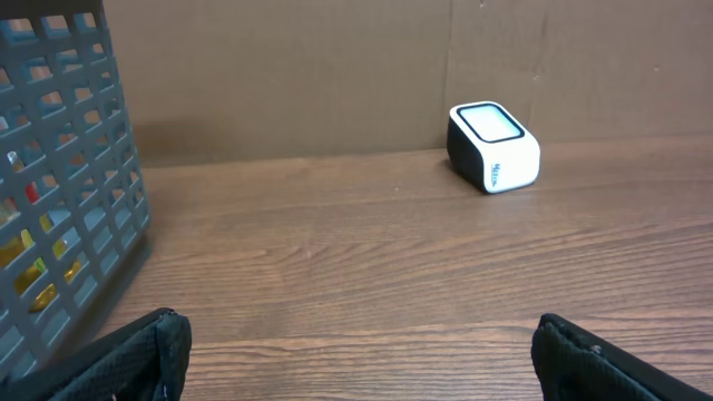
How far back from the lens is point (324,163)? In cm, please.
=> Somewhere near 59.8 cm.
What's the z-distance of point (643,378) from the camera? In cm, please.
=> Maybe 6.2 cm.
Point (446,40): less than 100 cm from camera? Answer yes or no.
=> Yes
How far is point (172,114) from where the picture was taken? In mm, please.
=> It's roughly 602 mm from the lens.
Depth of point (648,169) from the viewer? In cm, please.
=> Roughly 51.9 cm.
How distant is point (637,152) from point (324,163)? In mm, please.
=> Straight line: 503 mm.
